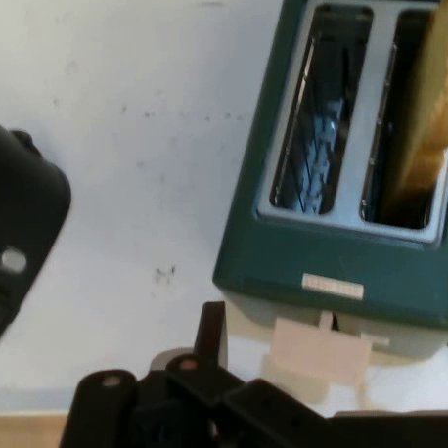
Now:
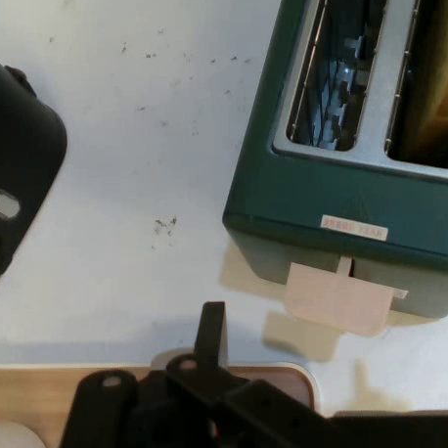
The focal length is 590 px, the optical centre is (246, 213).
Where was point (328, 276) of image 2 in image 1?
[310, 330]
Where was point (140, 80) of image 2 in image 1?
[139, 137]
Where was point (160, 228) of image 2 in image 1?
[160, 277]
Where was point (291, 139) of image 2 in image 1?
[275, 202]
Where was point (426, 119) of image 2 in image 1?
[399, 183]
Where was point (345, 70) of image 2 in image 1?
[331, 127]
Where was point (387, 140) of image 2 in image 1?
[362, 204]
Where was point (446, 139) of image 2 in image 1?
[418, 200]
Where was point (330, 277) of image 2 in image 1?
[312, 331]
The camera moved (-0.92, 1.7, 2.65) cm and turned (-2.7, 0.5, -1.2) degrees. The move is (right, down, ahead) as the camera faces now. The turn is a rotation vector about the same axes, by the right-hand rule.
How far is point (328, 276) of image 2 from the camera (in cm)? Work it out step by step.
Same point in image 1: (310, 330)
Lens distortion: small
Without the rotation = (310, 330) rotated by (2.7, -0.5, 1.2) degrees = (302, 303)
Shift in y = 303 - 276 = 27 px
Pixels from centre = 303 - 213 = 90 px
Depth = (focal length * move down - pixels from centre * move ahead) / shift = (590 * 1.7 - 90 * 2.65) / 27 = (1003 - 238.5) / 27 = 764.5 / 27 = 28.3 cm
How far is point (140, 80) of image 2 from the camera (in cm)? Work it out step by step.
Same point in image 1: (139, 137)
Lens distortion: small
Without the rotation = (139, 137) rotated by (2.7, -0.5, 1.2) degrees = (135, 106)
Shift in y = 106 - 80 = 26 px
Pixels from centre = 106 - 213 = -107 px
Depth = (focal length * move down - pixels from centre * move ahead) / shift = (590 * 1.7 - (-107) * 2.65) / 26 = (1003 - (-283.55)) / 26 = 1286.55 / 26 = 49.5 cm
